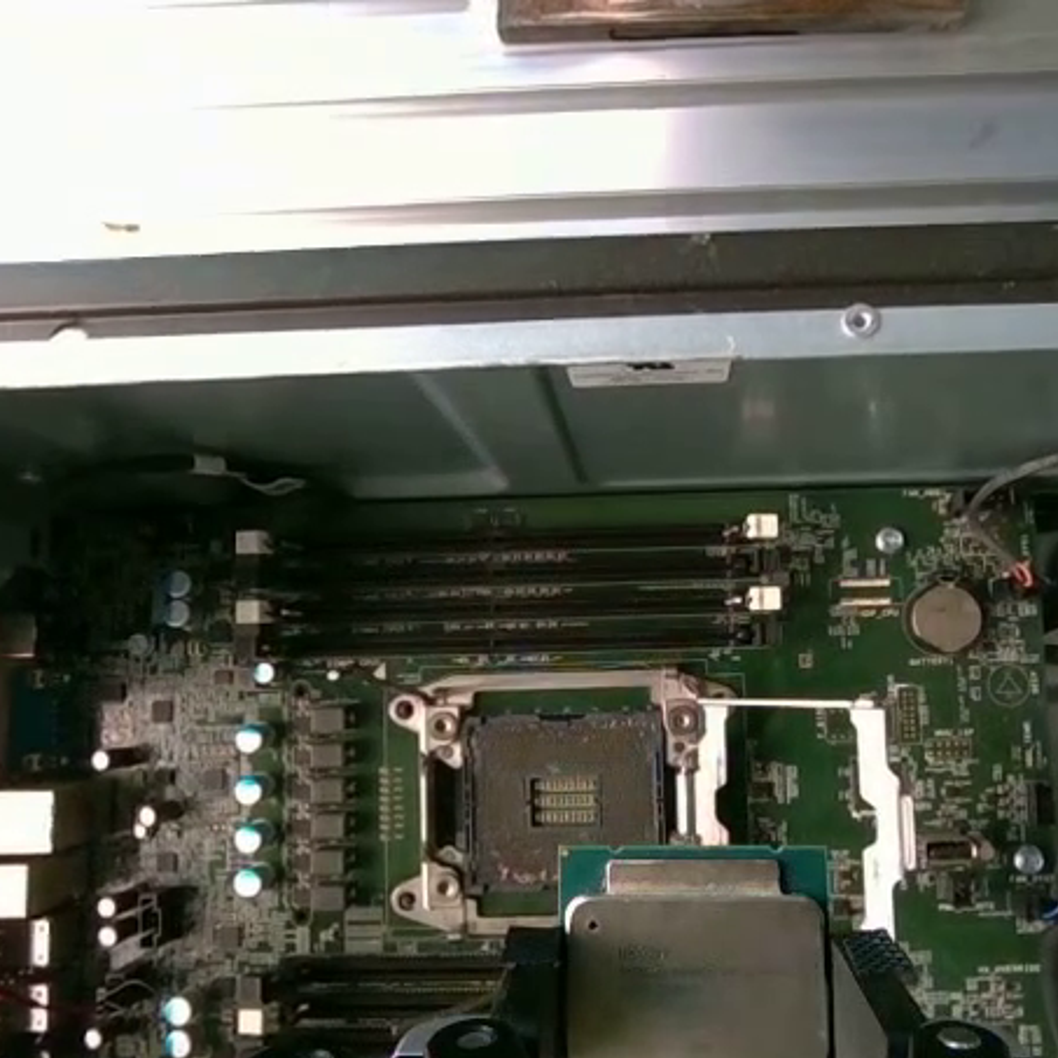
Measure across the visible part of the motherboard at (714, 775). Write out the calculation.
Real size: about 28.2 cm
Edges: (103, 819), (1046, 752)
Size in the image = sqrt((1046 - 103)^2 + (819 - 752)^2) = 945 px
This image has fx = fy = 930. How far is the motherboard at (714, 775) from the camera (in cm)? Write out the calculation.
Distance = focal length * real size / size in the image = 930 * 28.2 / 945 = 27.8 cm
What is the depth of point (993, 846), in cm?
26.7
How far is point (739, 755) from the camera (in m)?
0.272
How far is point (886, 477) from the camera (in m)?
0.269
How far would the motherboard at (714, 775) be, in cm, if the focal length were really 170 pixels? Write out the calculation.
Distance = focal length * real size / size in the image = 170 * 28.2 / 945 = 5.1 cm
